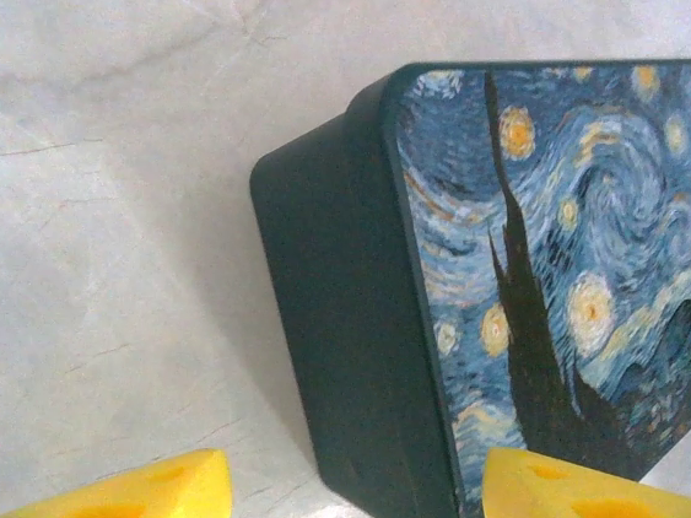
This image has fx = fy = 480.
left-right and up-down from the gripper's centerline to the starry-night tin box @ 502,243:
3.4 cm right / 3.3 cm up
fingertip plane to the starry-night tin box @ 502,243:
3.7 cm
